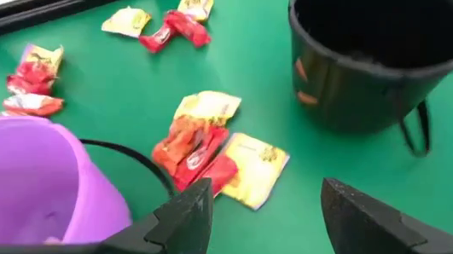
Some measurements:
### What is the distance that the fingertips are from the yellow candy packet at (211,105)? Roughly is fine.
About 0.28 m

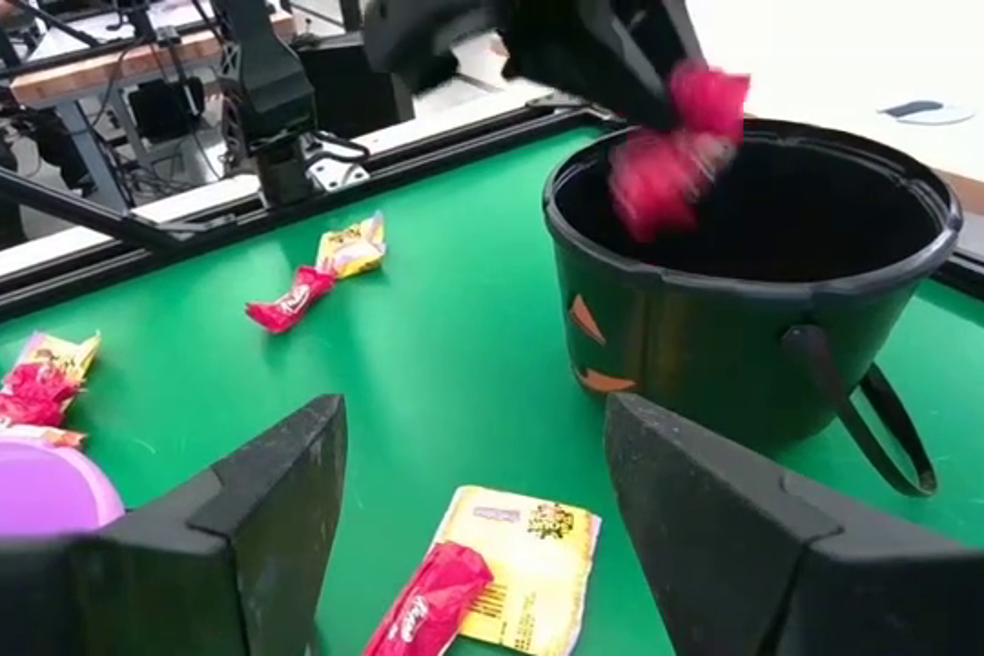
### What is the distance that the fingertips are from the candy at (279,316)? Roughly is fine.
About 0.39 m

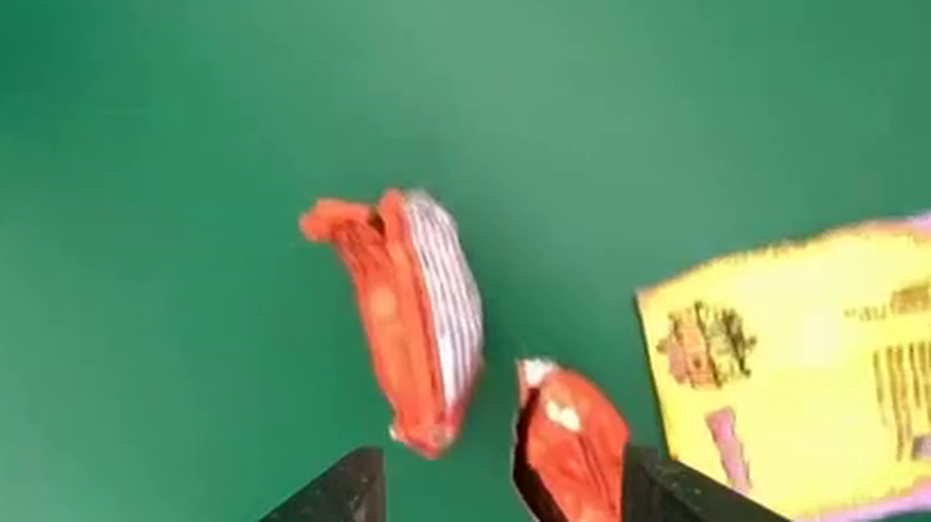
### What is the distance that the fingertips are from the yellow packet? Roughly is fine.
About 0.12 m

